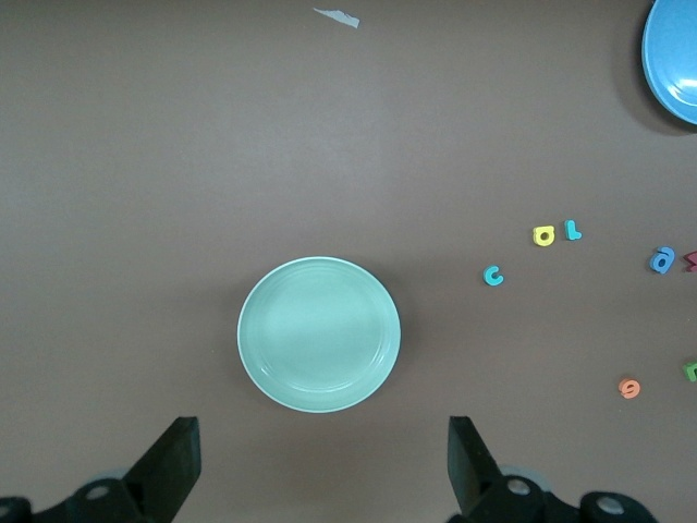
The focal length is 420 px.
Given the gripper's current pointing direction, how far ahead of the fingertips is the green plate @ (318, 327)? Report lengths in centimetres. Answer: 36.7 centimeters.
The green plate is to the right of the end effector, true? (yes/no) Answer: No.
